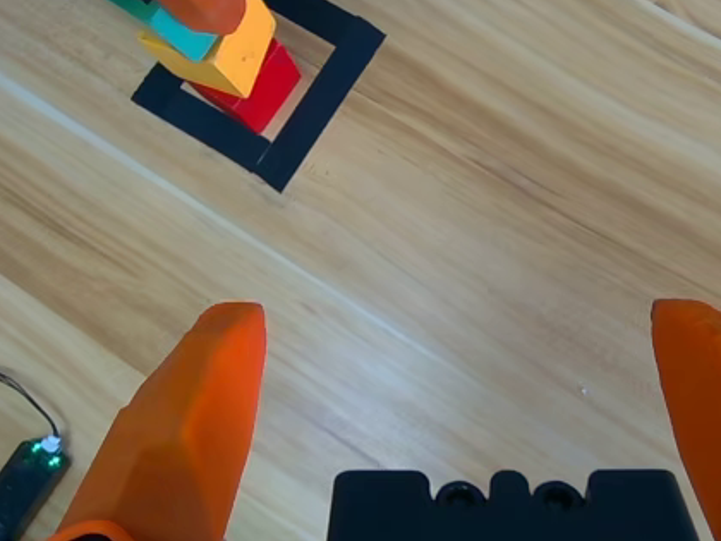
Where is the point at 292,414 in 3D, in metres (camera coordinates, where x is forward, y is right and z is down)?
(0.349, -0.034, 0.074)

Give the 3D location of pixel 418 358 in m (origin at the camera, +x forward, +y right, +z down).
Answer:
(0.341, 0.030, 0.044)

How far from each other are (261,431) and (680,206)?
0.796 ft

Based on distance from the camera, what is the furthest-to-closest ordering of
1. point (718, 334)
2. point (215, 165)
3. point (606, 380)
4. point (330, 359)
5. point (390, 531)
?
point (215, 165) → point (330, 359) → point (606, 380) → point (718, 334) → point (390, 531)

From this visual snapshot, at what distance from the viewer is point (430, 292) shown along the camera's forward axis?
0.34m

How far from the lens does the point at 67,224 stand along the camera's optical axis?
382 mm

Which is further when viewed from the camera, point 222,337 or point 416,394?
point 416,394

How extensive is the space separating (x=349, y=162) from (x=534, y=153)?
3.82 inches

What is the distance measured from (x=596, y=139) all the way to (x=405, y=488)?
298 mm

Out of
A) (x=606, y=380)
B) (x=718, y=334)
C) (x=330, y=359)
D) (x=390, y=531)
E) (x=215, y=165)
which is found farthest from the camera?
(x=215, y=165)

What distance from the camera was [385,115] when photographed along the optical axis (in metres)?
0.36

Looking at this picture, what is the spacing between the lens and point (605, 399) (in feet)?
1.06

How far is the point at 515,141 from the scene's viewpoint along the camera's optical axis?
0.34m

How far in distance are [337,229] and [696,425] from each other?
255mm

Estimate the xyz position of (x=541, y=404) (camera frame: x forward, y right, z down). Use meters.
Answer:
(0.328, 0.090, 0.067)

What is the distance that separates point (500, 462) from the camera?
0.33m

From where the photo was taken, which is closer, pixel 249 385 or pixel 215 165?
pixel 249 385

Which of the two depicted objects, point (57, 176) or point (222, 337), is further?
point (57, 176)

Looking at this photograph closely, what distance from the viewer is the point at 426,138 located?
35.3 cm

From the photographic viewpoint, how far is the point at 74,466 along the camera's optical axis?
1.197 feet

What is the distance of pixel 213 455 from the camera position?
0.351 ft

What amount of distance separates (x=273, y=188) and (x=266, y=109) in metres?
0.04

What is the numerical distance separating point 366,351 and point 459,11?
187 millimetres
